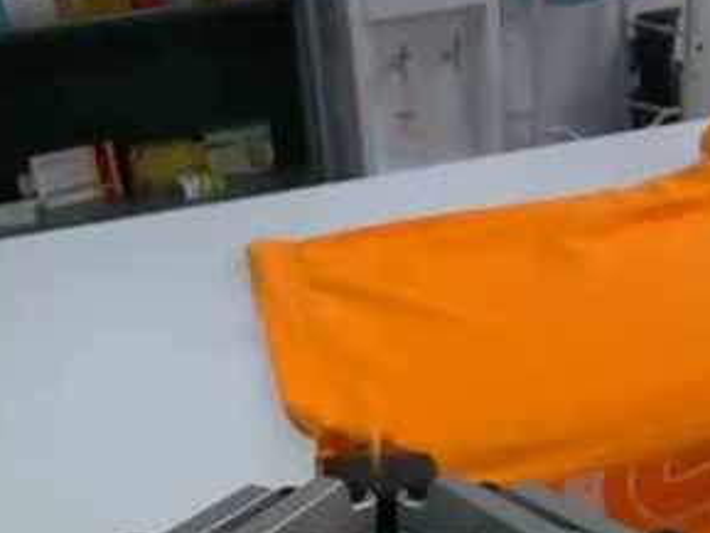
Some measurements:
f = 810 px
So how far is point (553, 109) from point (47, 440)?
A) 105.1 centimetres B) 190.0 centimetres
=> B) 190.0 centimetres
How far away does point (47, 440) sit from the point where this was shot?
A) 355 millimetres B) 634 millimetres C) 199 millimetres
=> A) 355 millimetres
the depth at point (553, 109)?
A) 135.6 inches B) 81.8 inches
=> B) 81.8 inches
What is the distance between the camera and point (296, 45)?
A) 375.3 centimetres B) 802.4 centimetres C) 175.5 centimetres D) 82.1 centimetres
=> C) 175.5 centimetres
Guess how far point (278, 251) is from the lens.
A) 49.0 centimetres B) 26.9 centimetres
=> A) 49.0 centimetres
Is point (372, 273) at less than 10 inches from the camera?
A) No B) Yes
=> A) No
